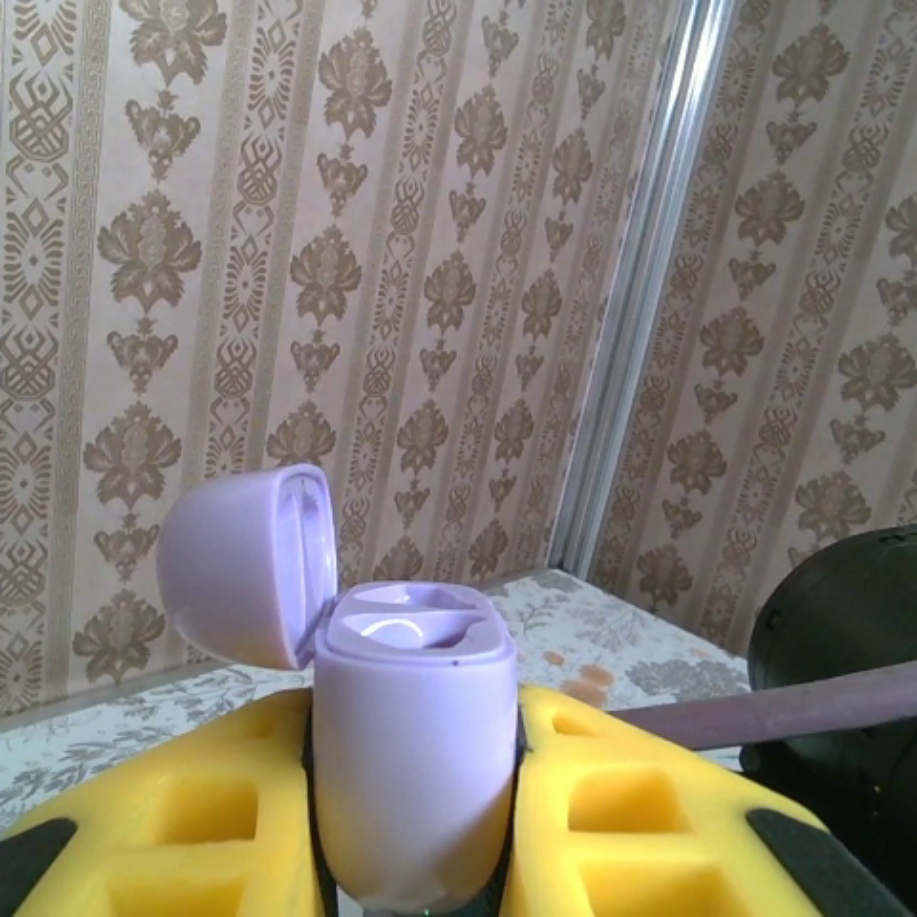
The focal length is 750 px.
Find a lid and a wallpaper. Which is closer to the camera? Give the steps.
Lid: pixel (245, 539), depth ~ 7.3 cm
Wallpaper: pixel (818, 402), depth ~ 72.9 cm
Comparison: 7.3 < 72.9
Answer: lid
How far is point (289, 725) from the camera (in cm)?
8.2
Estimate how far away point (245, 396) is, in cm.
54.9
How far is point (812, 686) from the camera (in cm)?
10.6
